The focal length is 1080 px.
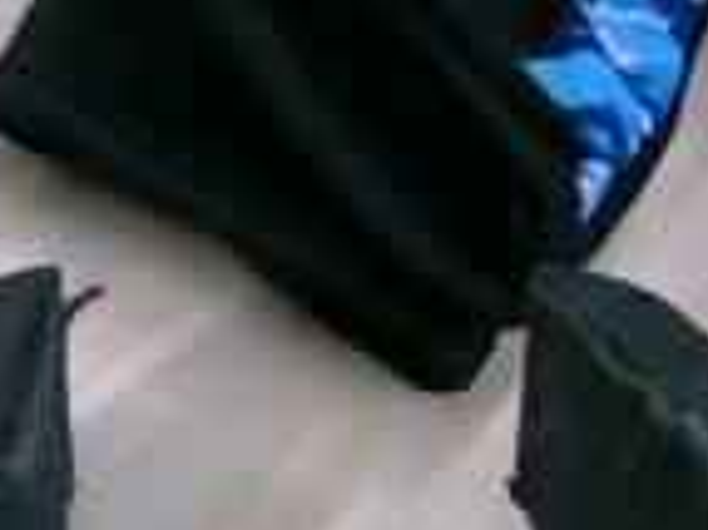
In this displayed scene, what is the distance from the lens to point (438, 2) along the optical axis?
13.6 centimetres

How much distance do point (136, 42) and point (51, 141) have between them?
0.016m

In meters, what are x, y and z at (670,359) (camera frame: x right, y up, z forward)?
(0.023, -0.007, 0.082)

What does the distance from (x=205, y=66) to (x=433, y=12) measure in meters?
0.029

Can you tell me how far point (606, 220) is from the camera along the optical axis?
0.520 feet

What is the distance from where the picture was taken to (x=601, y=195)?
15.4cm

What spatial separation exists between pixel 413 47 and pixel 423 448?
0.050 metres

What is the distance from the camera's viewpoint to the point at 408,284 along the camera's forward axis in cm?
13.6

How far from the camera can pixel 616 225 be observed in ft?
0.566

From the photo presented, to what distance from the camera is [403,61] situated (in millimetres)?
139

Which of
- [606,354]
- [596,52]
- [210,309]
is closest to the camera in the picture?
[606,354]

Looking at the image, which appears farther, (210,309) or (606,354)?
(210,309)

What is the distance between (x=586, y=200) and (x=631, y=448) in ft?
0.241

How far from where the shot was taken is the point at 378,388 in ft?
0.452

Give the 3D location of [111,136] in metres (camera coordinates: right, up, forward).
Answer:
(-0.029, 0.016, 0.128)

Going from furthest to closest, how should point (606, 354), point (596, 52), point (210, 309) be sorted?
point (596, 52)
point (210, 309)
point (606, 354)

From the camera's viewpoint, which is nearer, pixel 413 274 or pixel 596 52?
pixel 413 274

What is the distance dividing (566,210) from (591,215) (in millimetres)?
11

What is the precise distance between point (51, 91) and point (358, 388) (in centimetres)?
5.3

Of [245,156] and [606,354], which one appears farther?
[245,156]

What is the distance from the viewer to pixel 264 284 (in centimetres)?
13.7

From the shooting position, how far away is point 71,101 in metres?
0.127

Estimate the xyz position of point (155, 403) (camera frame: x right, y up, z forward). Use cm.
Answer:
(-2.3, -1.6, 12.2)
